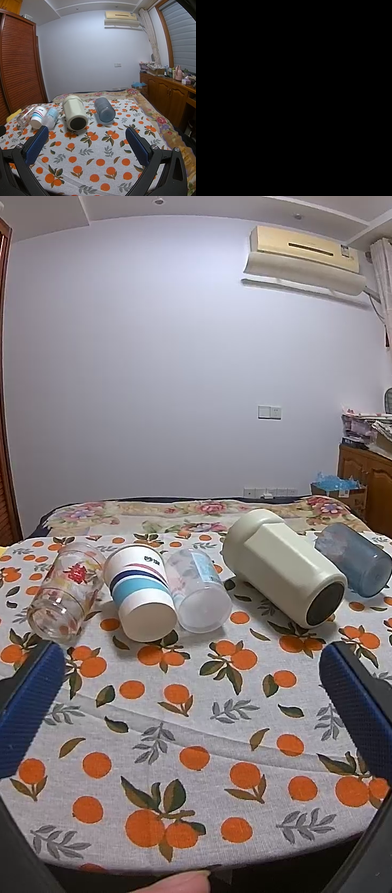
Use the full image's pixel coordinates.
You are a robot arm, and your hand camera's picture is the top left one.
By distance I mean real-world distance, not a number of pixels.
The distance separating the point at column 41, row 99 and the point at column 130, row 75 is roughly 2.1 metres.
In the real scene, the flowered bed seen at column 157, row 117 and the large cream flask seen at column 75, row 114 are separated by 0.8 metres, point to point.
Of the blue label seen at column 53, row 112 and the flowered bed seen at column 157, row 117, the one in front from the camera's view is the blue label.
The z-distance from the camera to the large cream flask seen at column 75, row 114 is 0.3 metres.
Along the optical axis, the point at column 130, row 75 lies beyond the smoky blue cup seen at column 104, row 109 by 1.9 metres.
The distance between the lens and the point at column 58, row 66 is 2.1 metres.
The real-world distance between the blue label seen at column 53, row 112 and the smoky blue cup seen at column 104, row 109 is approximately 0.2 metres.
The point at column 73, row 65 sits 2.1 metres from the camera.
